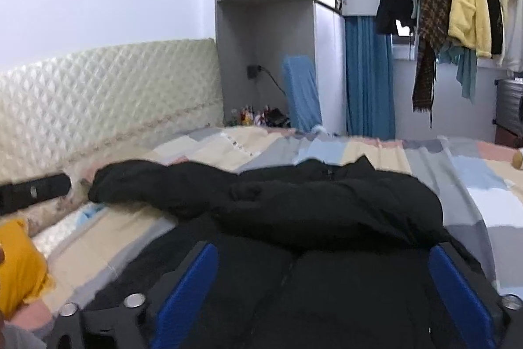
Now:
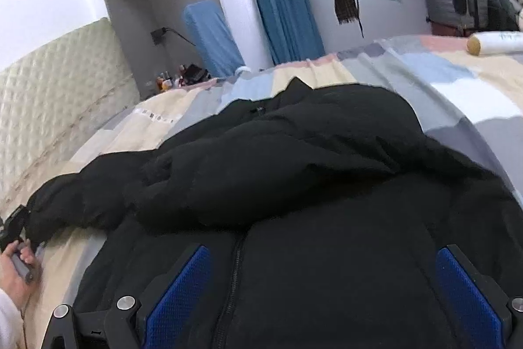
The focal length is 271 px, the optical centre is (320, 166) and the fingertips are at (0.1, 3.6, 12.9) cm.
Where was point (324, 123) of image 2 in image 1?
[376, 198]
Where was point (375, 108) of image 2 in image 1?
[414, 198]
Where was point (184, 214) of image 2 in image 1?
[264, 229]
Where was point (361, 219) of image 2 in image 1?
[380, 268]
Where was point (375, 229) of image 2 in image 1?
[387, 277]
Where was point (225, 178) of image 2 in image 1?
[301, 215]
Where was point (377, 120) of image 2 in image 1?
[412, 207]
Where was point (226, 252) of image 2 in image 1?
[280, 263]
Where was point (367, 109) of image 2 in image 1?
[409, 198]
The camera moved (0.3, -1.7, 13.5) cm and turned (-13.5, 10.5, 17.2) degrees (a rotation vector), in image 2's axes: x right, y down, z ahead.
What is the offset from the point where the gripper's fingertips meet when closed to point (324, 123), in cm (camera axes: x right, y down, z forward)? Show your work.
Match in image 1: (376, 198)
Lens distortion: small
Corrected for the turn = (376, 198) rotated by (13.5, -10.5, -17.2) degrees = (324, 124)
Shift in y = 124 - 123 = 1 px, too small to triangulate
Depth ≈ 28.9 cm
Right of the camera = (x - centre x) · depth / focal length = (324 - 320) · 28.9 / 271 = 0.4 cm
Down from the camera = (y - centre y) · depth / focal length = (123 - 166) · 28.9 / 271 = -4.6 cm
From the fingertips = (right, down, depth) - fingertips = (0.4, -4.6, 28.9) - (0.1, 3.6, 12.9) = (0.3, -8.2, 16.0) cm
If I closed now, would that point be between the fingertips? no
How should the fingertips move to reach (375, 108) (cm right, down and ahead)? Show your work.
Match in image 1: (414, 198)
Lens distortion: too large to triangulate
Depth ≈ 31.3 cm
Right of the camera ≈ 6.6 cm
Down from the camera ≈ -7.0 cm
From the fingertips = (right, down, depth) - fingertips = (6.6, -7.0, 31.3) - (0.1, 3.6, 12.9) = (6.5, -10.6, 18.4) cm
If I closed now, would that point be between the fingertips? no
